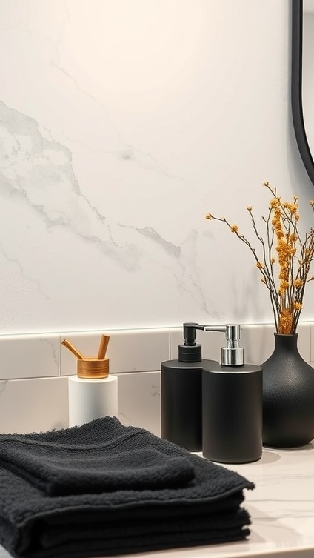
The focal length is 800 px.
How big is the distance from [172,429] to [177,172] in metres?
0.44

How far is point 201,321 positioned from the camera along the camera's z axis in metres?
1.40

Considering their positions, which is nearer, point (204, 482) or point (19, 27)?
point (204, 482)

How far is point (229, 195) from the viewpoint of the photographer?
55.7 inches

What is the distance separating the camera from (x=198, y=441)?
1229mm

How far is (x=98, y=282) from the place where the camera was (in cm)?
134

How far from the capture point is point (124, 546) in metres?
0.80

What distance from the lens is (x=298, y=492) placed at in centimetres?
102

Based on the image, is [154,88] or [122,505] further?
[154,88]

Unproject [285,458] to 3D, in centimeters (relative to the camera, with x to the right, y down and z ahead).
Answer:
(20, 27, 121)

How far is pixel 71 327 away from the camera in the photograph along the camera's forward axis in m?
1.32

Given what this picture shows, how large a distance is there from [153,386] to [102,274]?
21cm

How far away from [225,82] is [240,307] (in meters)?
0.40

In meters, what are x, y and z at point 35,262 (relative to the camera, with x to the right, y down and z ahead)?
(-0.20, -0.03, 1.30)

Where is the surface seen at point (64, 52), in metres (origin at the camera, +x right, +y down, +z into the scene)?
(-0.15, -0.37, 1.32)

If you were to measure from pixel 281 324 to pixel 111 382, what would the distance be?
1.01 feet

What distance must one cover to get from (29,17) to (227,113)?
14.7 inches

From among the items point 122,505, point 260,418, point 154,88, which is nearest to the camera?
point 122,505

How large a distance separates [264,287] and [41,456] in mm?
628

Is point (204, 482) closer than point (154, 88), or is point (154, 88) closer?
point (204, 482)

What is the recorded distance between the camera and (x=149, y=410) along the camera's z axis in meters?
1.36

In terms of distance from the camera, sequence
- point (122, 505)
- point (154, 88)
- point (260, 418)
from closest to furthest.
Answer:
point (122, 505) < point (260, 418) < point (154, 88)

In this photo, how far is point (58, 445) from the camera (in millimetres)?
1018
